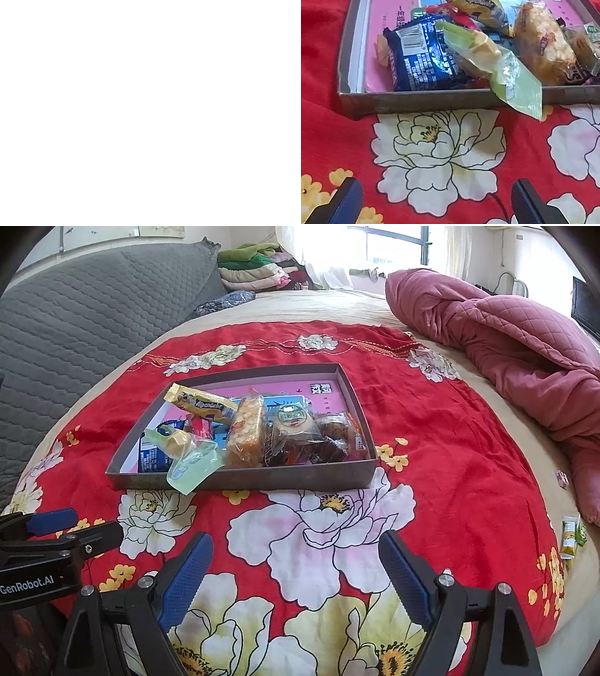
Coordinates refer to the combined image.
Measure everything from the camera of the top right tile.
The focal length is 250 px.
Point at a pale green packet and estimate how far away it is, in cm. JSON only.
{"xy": [501, 73], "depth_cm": 18.1}
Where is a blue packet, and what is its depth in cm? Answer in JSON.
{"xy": [422, 59], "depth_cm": 19.3}
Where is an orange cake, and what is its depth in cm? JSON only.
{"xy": [545, 49], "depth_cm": 19.2}
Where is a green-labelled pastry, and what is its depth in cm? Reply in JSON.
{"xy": [598, 47], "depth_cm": 19.0}
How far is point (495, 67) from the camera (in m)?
0.181
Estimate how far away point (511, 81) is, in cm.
18.0
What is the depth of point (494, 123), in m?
0.203
